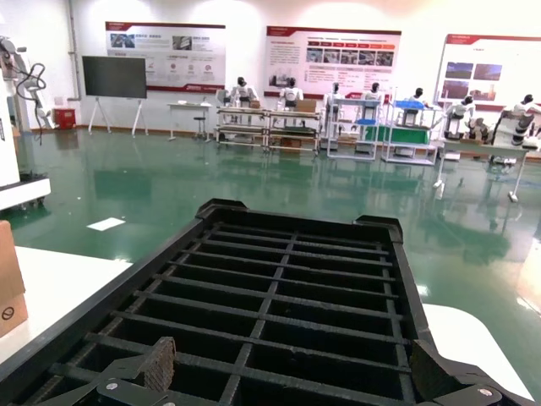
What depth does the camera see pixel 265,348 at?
Roughly 0.310 m from the viewpoint.
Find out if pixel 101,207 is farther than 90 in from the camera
yes
